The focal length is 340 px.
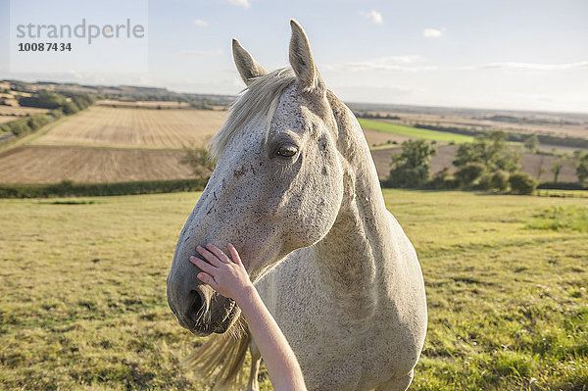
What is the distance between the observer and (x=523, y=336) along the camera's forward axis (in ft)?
14.2

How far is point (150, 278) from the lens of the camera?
833 centimetres

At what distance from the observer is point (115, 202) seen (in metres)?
27.0

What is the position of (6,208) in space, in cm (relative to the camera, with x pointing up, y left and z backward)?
(-81, 1820, -2181)

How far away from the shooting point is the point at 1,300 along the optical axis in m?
7.01

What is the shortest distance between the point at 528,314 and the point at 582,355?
1.86 meters

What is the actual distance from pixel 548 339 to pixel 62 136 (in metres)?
61.6

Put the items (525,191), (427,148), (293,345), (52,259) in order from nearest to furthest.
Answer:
1. (293,345)
2. (52,259)
3. (525,191)
4. (427,148)

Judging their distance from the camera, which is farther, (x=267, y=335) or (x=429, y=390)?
(x=429, y=390)

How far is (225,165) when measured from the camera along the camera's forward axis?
1503mm

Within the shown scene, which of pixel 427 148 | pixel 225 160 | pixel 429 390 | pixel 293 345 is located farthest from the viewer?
pixel 427 148

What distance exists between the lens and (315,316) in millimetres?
2250

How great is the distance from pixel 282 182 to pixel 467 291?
6.51 m

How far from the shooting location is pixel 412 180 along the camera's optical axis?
43.8 metres

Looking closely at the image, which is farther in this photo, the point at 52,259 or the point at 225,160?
the point at 52,259

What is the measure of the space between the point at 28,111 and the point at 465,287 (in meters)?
70.8

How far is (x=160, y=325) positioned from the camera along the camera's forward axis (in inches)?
223

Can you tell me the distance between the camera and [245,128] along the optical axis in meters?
1.55

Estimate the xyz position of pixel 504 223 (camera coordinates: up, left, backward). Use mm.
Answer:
(-1192, -8814, -14453)

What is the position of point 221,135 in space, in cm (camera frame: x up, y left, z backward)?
(28, 34, -162)

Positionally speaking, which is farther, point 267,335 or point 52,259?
point 52,259

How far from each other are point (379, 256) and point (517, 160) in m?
61.0

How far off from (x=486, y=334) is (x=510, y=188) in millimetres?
38631
